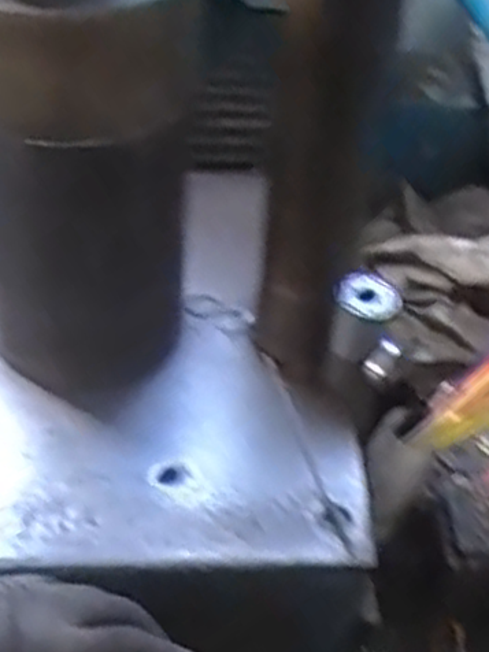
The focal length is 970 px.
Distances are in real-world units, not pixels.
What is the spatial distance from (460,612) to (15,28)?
509 millimetres

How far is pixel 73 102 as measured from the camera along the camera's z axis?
492mm

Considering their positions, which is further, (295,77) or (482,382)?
(482,382)

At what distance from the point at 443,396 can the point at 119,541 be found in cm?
25.0

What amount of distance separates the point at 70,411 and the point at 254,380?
0.124 metres

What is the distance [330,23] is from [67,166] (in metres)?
0.154

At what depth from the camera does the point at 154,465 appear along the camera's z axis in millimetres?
589

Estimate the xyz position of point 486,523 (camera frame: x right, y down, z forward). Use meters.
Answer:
(0.170, 0.139, 0.665)

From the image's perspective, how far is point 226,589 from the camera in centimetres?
55.6

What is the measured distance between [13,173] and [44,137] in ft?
0.095

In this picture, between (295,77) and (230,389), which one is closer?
(295,77)

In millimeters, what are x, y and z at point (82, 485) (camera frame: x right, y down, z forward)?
(-95, 94, 566)

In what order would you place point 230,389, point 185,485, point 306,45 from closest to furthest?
1. point 306,45
2. point 185,485
3. point 230,389

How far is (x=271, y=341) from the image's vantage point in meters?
0.646

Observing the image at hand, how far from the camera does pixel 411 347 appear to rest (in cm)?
80.4

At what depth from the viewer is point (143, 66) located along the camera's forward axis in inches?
19.19

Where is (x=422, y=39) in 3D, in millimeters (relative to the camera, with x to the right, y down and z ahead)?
(189, -302, 1036)

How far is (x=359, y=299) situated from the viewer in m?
0.603

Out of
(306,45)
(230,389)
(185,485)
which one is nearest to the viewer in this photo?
(306,45)

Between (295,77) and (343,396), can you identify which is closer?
(295,77)

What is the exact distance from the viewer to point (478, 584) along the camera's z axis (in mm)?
710

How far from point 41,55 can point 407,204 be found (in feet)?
1.883

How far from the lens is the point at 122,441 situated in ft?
1.950
